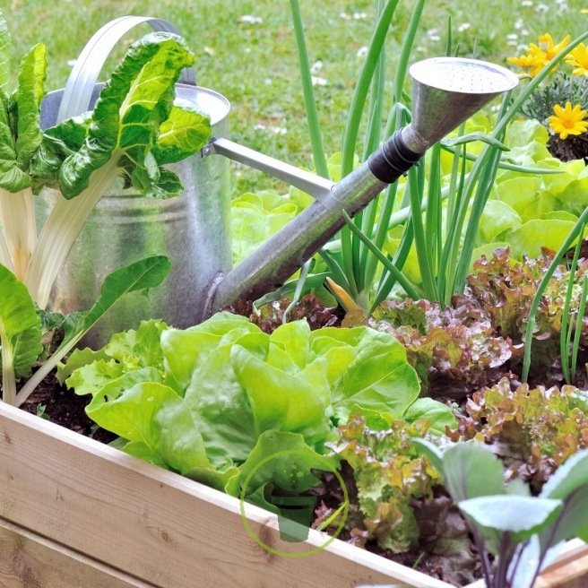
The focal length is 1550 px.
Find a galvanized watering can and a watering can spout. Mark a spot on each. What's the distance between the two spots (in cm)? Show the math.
Galvanized watering can: at (210, 195), depth ≈ 160.2 cm
Watering can spout: at (356, 189), depth ≈ 149.9 cm
Gap across the image ≈ 14.7 cm
Depth gap = 160.2 - 149.9 = 10.3 cm
Total distance = sqrt(gap across the image^2 + depth gap^2) = sqrt(14.7^2 + 10.3^2) = 17.9 cm
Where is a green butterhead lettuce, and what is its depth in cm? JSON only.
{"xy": [242, 388], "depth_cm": 135.8}
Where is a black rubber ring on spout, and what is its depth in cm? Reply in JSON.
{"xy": [393, 159], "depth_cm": 146.7}
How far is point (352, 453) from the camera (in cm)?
131.4
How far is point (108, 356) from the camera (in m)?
1.53
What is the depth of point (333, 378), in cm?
142.3
